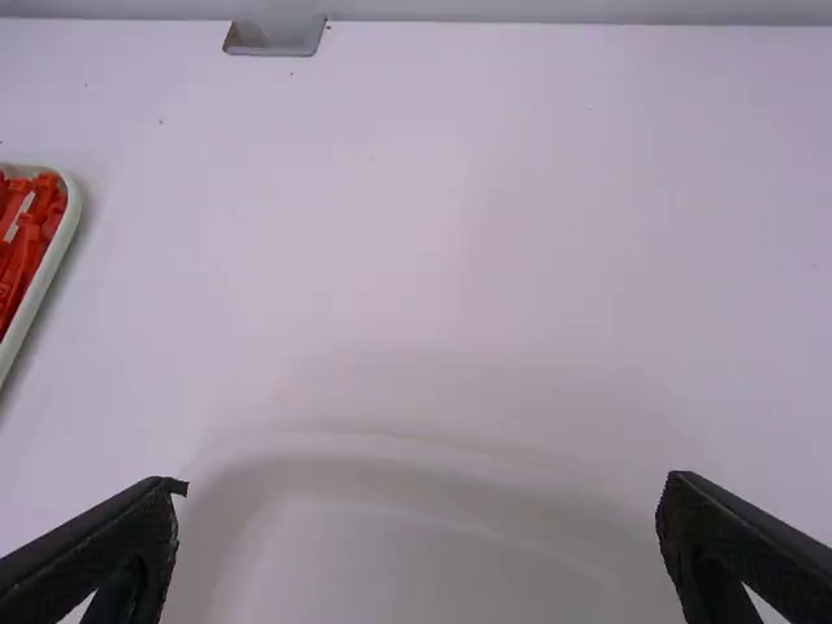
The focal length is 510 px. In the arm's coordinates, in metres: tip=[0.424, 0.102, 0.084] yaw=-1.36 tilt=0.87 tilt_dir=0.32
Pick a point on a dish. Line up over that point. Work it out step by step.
Dish: at (416, 546)
Spot straight below the gripper: (459, 521)
Error right in the picture ~ -0.017 m
Error up in the picture ~ -0.009 m
Picture right, in the arm's axes = (cos(yaw), sin(yaw)) = (cos(-1.36), sin(-1.36)) = (0.209, -0.978)
Picture up, in the arm's axes = (-sin(yaw), cos(yaw)) = (0.978, 0.209)
Move = error right * picture right + error up * picture up = -0.017 * (0.209, -0.978) + (-0.009) * (0.978, 0.209) = (-0.012, 0.015) m
New position = tip + move = (0.424, 0.102) + (-0.012, 0.015) = (0.412, 0.117) m
Length of the move = sqrt((-0.012)**2 + 0.015**2) = 0.019 m
Lined up to begin with (within 0.02 m)? 0.019 < 0.02, so yes
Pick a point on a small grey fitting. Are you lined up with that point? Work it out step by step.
Small grey fitting: at (273, 35)
Spot straight below the gripper: (459, 521)
Error right in the picture ~ -0.114 m
Error up in the picture ~ 0.304 m
Picture right, in the arm's axes = (cos(yaw), sin(yaw)) = (cos(-1.36), sin(-1.36)) = (0.209, -0.978)
Picture up, in the arm's axes = (-sin(yaw), cos(yaw)) = (0.978, 0.209)
Move = error right * picture right + error up * picture up = -0.114 * (0.209, -0.978) + 0.304 * (0.978, 0.209) = (0.273, 0.175) m
New position = tip + move = (0.424, 0.102) + (0.273, 0.175) = (0.697, 0.277) m
Length of the move = sqrt(0.273**2 + 0.175**2) = 0.324 m
Lined up (within 0.02 m)? 0.324 >= 0.02, so no
